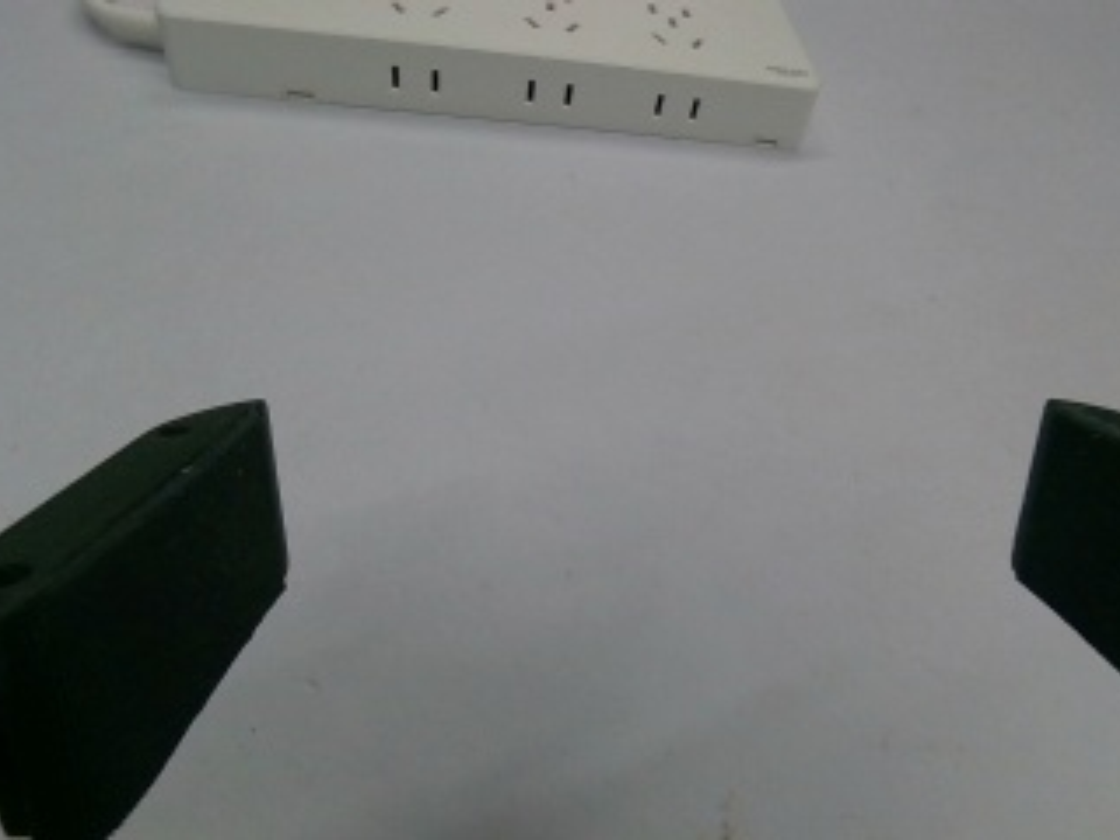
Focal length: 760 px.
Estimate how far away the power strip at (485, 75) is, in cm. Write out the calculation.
Actual size ≈ 20.8 cm
Edge pixels: (173, 75), (813, 75)
Apparent size = 813 − 173 = 640 px
Depth = focal length × actual size / apparent size = 760 × 20.8 / 640 = 24.7 cm
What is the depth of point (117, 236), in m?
0.196
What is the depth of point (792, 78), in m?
0.256
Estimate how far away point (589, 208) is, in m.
0.232
